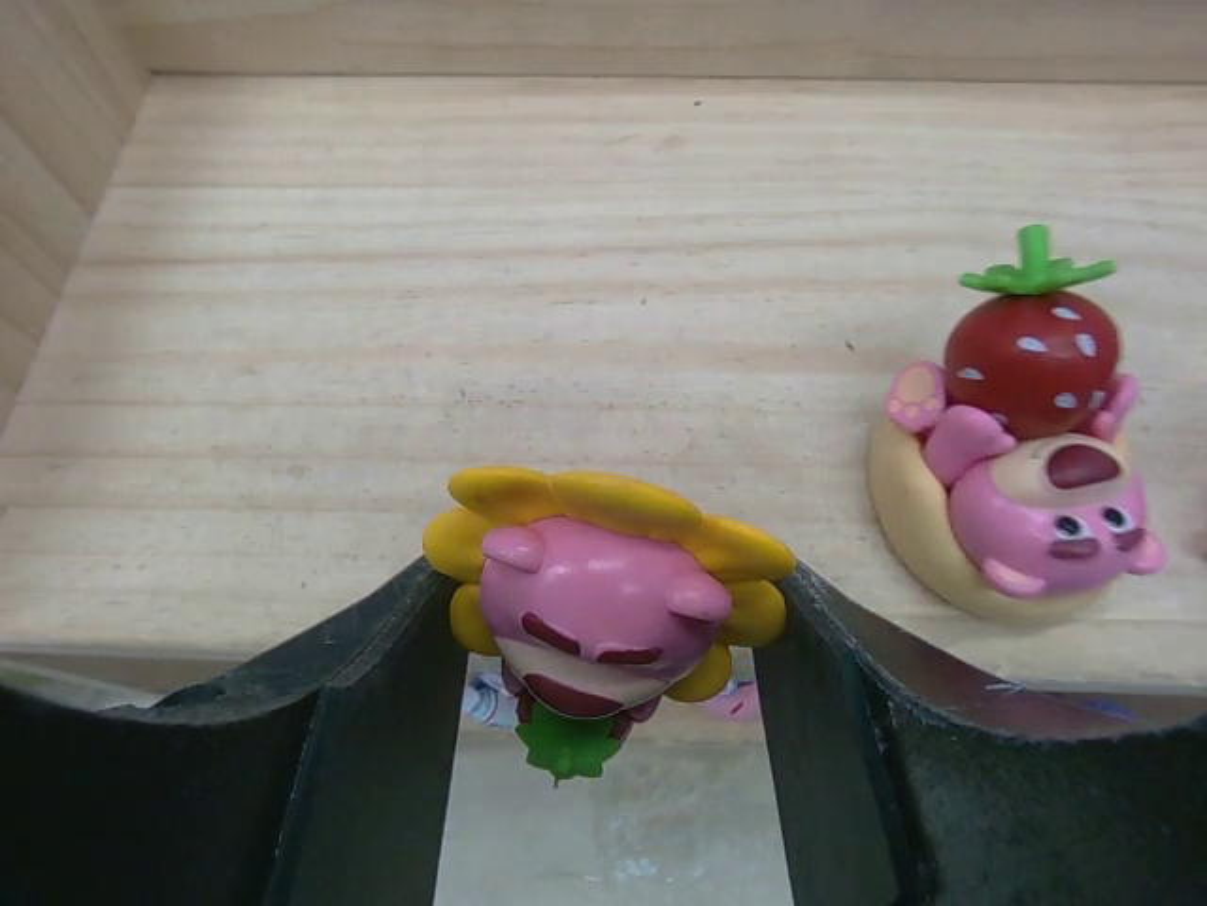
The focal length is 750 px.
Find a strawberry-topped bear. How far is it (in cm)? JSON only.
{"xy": [1032, 353], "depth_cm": 13.4}
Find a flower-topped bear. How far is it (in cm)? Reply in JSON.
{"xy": [610, 593], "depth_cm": 10.3}
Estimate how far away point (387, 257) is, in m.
0.211
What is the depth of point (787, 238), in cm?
21.0
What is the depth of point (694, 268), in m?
0.206
